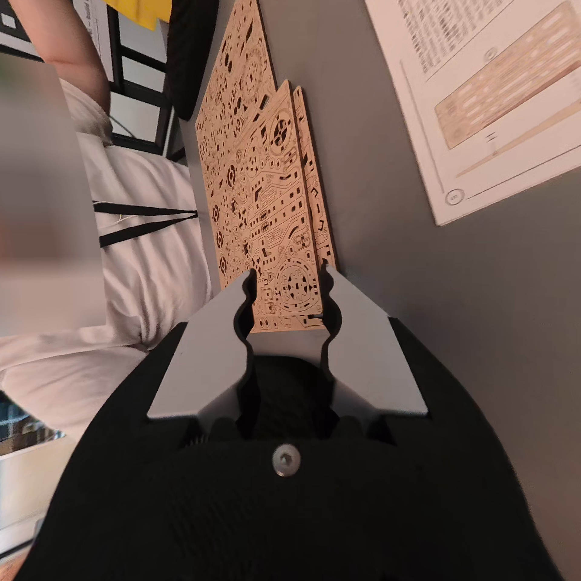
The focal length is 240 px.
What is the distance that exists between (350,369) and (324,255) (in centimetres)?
10.1

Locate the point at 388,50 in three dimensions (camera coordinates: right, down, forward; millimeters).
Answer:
(48, -117, 119)

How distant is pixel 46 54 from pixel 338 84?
22.28 inches

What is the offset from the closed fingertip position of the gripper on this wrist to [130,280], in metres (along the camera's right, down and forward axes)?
(-0.221, -0.001, 0.185)

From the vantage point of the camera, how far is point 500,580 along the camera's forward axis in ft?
0.121

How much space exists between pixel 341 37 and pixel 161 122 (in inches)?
77.73

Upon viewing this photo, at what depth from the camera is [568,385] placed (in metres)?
0.081

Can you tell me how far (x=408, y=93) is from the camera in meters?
0.113

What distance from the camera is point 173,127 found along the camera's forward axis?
2.153 m

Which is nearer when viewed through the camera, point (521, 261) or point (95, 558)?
point (95, 558)

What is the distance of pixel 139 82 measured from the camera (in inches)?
82.29

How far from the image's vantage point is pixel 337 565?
38 mm

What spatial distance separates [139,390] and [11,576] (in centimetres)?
461.4

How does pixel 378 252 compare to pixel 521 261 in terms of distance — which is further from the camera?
pixel 378 252

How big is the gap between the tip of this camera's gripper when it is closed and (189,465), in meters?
0.116

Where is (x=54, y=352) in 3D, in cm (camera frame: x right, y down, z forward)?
(-27.1, 7.1, 28.0)

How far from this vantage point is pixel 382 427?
62 millimetres

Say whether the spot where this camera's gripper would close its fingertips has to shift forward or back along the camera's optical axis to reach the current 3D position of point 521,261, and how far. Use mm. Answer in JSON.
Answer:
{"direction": "back", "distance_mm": 65}

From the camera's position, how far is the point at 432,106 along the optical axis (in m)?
0.106

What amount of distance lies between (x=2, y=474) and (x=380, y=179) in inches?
219.23

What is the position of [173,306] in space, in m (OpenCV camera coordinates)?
(-0.178, 0.025, 0.369)

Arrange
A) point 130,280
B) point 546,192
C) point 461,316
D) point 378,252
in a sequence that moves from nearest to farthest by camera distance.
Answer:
1. point 546,192
2. point 461,316
3. point 378,252
4. point 130,280

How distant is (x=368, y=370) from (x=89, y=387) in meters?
0.346

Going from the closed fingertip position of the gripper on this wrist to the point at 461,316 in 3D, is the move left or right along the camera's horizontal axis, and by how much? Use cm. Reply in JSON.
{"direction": "right", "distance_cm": 7.5}

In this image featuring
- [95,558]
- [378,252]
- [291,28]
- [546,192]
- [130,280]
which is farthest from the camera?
[130,280]

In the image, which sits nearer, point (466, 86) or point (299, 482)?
point (299, 482)

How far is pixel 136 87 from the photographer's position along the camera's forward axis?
1.375m
